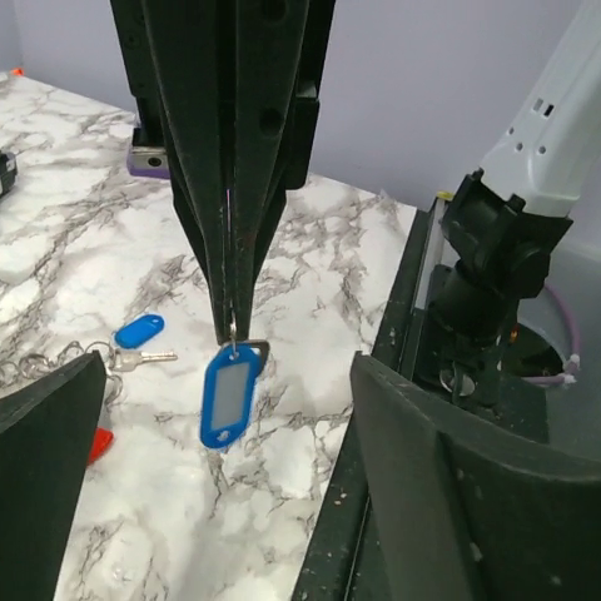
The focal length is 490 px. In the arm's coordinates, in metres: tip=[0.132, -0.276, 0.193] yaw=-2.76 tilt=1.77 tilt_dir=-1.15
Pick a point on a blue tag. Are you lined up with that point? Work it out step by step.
Blue tag: pixel (232, 372)
Going straight down, the gripper lands: below the image
Error right in the image ≈ 0.004 m
Error up in the image ≈ 0.022 m
Image right, in the arm's axes = (cos(yaw), sin(yaw)) = (cos(-2.76), sin(-2.76)) = (-0.928, -0.372)
Image up, in the arm's axes = (-sin(yaw), cos(yaw)) = (0.372, -0.928)
Move = error right × image right + error up × image up = 0.004 × (-0.928, -0.372) + 0.022 × (0.372, -0.928) = (0.004, -0.022) m
Goal = tip + move = (0.132, -0.276) + (0.004, -0.022) = (0.136, -0.298) m
Distance to move = √(0.004² + (-0.022)²) = 0.022 m
Lined up (within 0.02 m)? 0.022 ≥ 0.02, so no
